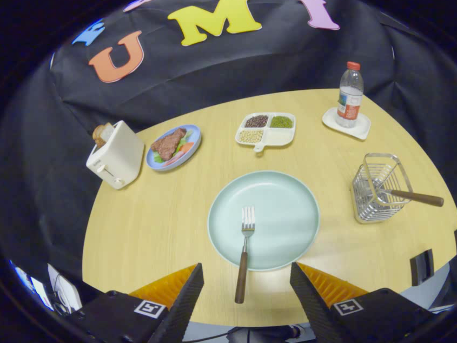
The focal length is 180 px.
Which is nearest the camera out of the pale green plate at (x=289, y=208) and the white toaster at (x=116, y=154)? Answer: The pale green plate.
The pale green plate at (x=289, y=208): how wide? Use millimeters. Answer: 200mm.
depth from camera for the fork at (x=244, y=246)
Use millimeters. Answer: 280mm.
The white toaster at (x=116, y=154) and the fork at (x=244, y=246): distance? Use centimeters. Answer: 43.9cm.
